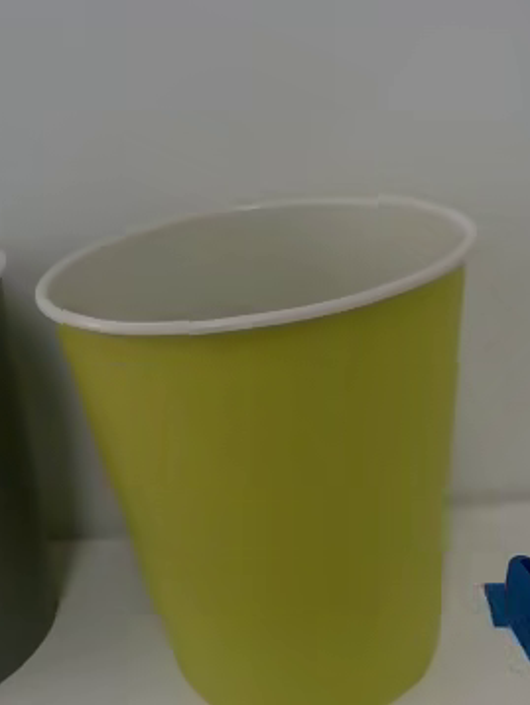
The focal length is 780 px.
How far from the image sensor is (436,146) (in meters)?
0.458

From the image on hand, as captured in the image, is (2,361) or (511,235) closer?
(2,361)

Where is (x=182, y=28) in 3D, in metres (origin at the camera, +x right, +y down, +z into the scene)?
(-0.047, -0.184, 0.439)

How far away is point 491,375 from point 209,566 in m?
0.254

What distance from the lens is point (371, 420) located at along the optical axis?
316mm

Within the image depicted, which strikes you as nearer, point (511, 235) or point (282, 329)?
point (282, 329)

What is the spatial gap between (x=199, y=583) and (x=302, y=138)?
0.260 metres

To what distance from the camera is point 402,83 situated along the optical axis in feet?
1.465

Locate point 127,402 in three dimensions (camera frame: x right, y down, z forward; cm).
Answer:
(-5.7, 2.1, 31.6)

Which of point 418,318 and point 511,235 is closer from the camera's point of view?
point 418,318

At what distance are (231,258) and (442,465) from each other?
183 mm

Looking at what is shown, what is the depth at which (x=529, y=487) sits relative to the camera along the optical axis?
553 millimetres

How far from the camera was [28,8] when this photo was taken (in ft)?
1.430

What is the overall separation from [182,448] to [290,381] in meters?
0.056

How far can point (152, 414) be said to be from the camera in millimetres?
313

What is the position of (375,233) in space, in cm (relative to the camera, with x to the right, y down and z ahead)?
(6.1, -6.7, 43.9)

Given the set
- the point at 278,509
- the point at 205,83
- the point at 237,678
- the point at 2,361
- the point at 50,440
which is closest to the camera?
the point at 278,509

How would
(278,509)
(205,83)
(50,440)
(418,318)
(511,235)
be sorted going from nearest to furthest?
(418,318) → (278,509) → (205,83) → (511,235) → (50,440)

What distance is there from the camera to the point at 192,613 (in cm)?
37.5

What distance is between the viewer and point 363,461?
324 mm

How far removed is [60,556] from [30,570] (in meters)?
0.100

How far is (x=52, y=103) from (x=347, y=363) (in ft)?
0.883

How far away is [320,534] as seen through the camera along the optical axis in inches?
13.21
